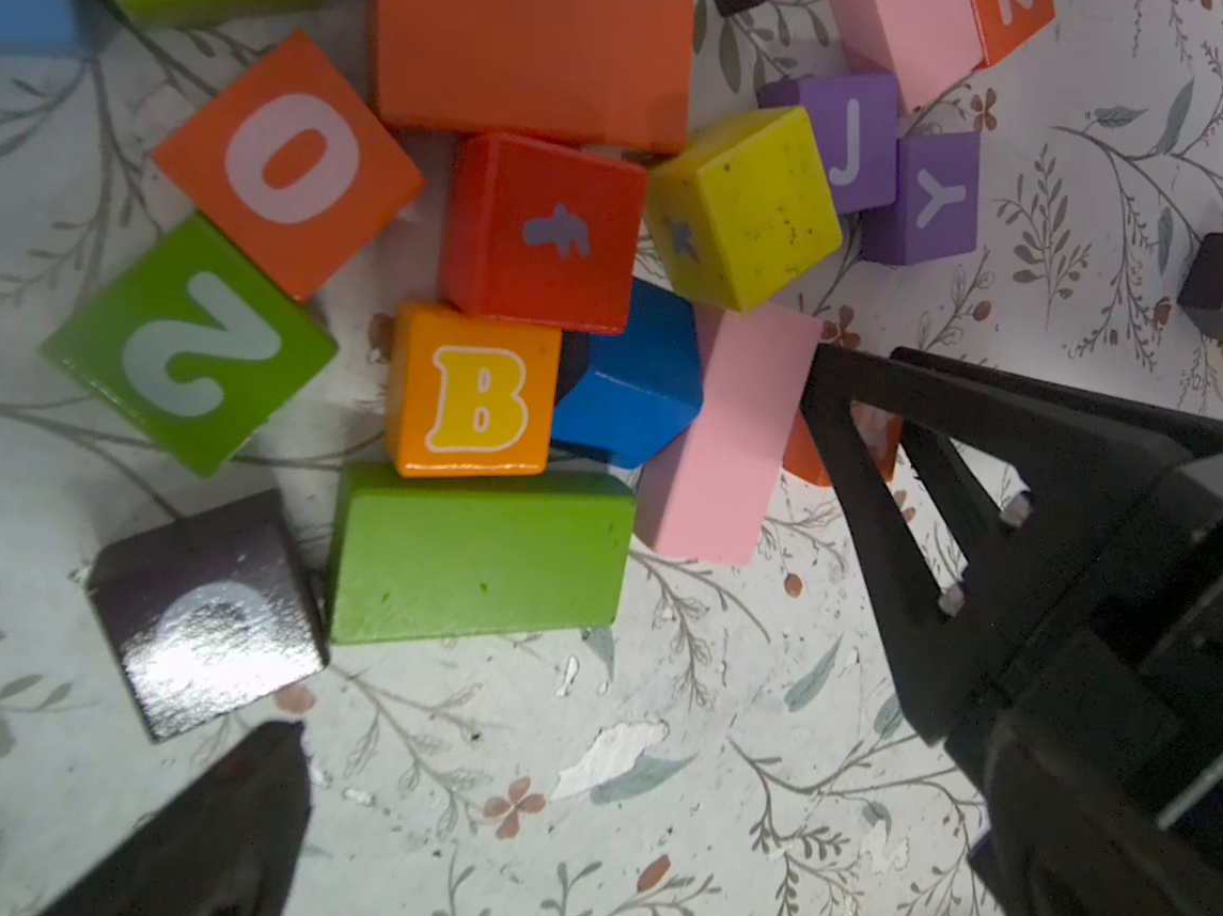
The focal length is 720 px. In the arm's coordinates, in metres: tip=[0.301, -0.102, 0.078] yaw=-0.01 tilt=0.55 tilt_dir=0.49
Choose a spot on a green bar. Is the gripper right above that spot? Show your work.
Green bar: at (476, 568)
Where the gripper would land: (527, 558)
Error right in the picture: about -0.011 m
Error up in the picture: about 0.000 m
Picture right, in the arm's axes = (cos(yaw), sin(yaw)) = (cos(-0.01), sin(-0.01)) = (1.000, -0.010)
Picture up, in the arm's axes = (-sin(yaw), cos(yaw)) = (0.010, 1.000)
Move = error right * picture right + error up * picture up = -0.011 * (1.000, -0.010) + 0.000 * (0.010, 1.000) = (-0.011, 0.000) m
New position = tip + move = (0.301, -0.102) + (-0.011, 0.000) = (0.290, -0.102) m
Length of the move = sqrt((-0.011)^2 + 0.000^2) = 0.011 m
Lined up (within 0.02 m)? 0.011 < 0.02, so yes
